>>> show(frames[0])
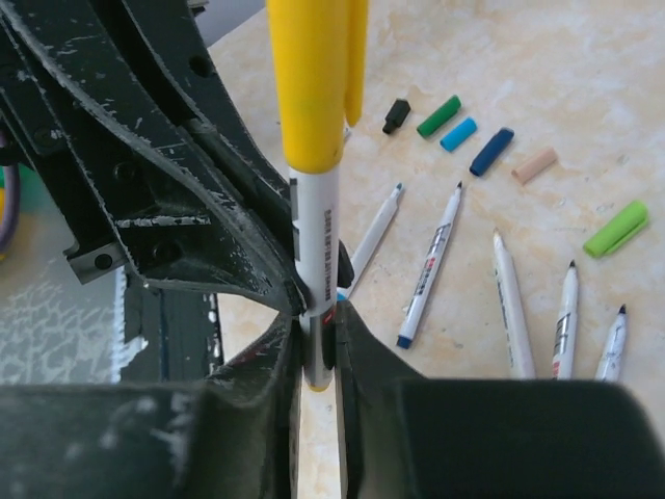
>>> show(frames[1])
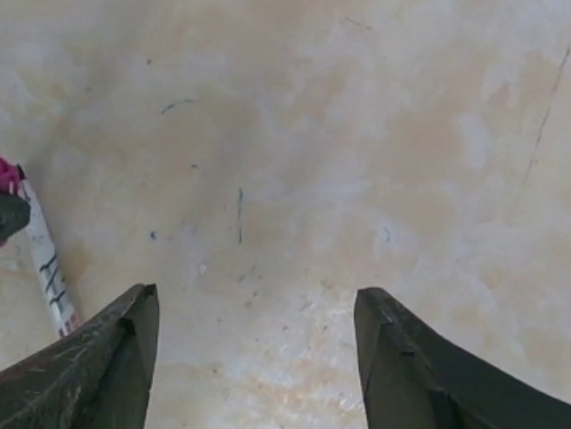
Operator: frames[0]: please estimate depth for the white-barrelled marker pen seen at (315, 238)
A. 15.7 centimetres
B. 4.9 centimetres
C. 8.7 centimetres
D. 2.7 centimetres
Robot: C.
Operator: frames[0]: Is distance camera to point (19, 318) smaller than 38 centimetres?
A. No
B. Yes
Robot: A.
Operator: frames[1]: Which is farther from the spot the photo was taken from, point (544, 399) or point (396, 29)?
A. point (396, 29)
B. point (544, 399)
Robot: A.
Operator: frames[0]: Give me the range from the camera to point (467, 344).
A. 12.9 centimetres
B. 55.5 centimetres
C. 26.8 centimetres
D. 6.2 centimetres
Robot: C.
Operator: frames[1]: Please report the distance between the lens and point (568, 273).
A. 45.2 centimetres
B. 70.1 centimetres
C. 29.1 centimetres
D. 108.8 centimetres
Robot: C.
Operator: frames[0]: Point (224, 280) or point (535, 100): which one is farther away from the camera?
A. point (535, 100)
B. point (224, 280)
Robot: A.
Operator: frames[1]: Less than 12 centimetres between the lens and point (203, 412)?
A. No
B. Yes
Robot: A.
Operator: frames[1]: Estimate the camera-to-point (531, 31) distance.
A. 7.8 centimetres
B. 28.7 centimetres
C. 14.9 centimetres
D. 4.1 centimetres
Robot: B.
